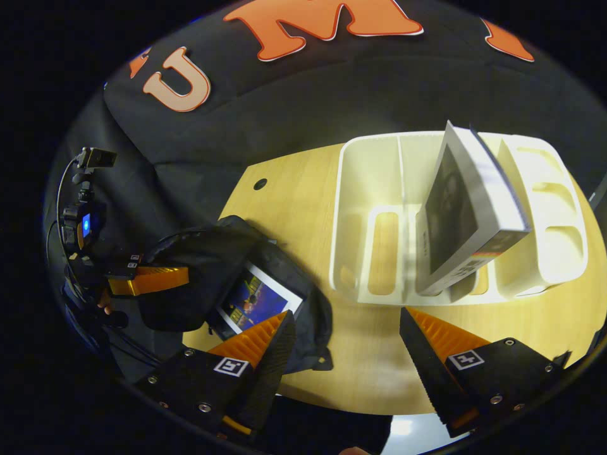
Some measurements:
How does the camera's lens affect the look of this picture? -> It gives a wide, fisheye-like view with curved distortion and dark corners.
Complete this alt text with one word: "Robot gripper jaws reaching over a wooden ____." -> Table
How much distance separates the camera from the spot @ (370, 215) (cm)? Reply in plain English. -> The range from the camera to the spot @ (370, 215) is 38.4 cm.
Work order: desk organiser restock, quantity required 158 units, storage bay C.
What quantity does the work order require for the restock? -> 158 units
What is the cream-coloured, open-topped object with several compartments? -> It is a plastic organiser tray or caddy.
